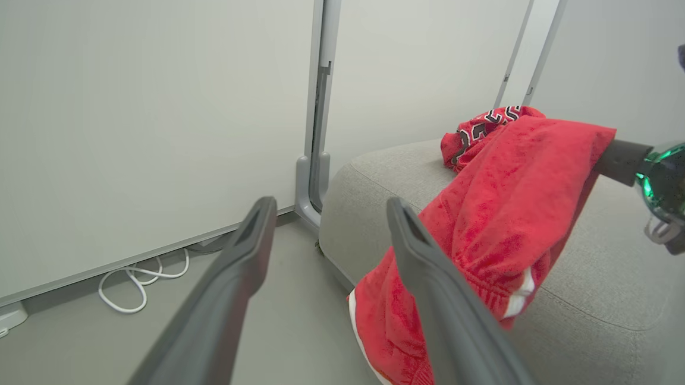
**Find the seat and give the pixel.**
(602, 289)

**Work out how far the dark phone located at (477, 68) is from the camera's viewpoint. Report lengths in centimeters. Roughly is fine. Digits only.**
not in the image

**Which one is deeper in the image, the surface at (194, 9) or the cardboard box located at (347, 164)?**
not in the image

